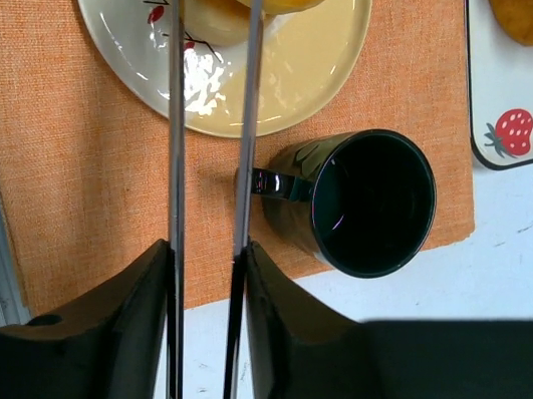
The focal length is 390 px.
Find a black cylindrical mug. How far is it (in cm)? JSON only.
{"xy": [349, 196], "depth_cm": 31.1}
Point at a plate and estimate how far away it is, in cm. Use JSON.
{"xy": [314, 44], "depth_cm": 28.7}
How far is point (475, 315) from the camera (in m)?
0.405
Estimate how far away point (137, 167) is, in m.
0.265
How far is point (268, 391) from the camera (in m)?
0.078
